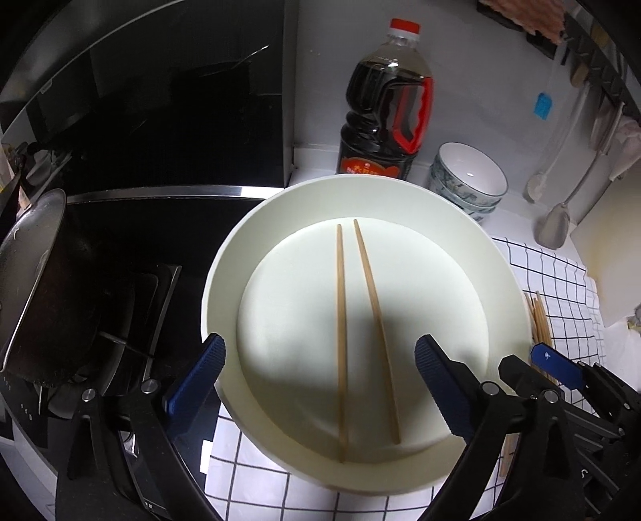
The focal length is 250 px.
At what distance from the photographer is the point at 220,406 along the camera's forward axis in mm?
177

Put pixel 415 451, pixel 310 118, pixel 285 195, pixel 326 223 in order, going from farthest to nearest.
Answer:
1. pixel 310 118
2. pixel 326 223
3. pixel 285 195
4. pixel 415 451

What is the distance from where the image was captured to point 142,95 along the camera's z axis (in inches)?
7.80

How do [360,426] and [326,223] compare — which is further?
[326,223]

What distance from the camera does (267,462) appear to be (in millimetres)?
158

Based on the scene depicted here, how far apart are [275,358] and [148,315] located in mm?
159

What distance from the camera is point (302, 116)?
323 millimetres

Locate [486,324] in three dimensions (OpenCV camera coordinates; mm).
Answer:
(187, 64, 227)

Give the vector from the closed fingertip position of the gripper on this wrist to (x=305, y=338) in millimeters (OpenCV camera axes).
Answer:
(-14, 27, 80)

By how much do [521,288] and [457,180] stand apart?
154 mm

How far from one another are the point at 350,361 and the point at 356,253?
11.5cm

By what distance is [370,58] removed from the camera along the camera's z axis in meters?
0.182

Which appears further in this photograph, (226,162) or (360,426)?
(226,162)

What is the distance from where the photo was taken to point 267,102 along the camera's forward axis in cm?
23.2

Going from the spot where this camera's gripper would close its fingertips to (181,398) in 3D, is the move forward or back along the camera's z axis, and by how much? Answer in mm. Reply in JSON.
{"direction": "back", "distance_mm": 66}

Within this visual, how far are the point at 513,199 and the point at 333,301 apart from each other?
44.0cm

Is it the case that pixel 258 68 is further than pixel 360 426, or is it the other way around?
pixel 258 68

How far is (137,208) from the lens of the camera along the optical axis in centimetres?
32.2

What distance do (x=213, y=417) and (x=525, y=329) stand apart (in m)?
0.302

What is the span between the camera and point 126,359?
17.2 centimetres

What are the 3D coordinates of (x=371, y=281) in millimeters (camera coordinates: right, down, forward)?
(52, 13, 247)

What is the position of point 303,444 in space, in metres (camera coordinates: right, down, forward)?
(-0.014, 0.139, 0.159)

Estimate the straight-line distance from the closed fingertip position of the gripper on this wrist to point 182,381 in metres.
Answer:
0.078

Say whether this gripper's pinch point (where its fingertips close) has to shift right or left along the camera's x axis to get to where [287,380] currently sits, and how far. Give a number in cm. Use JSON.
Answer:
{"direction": "left", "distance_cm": 2.7}

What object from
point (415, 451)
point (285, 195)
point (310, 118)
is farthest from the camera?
point (310, 118)

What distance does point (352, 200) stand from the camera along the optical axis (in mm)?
272

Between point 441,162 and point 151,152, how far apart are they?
0.421 metres
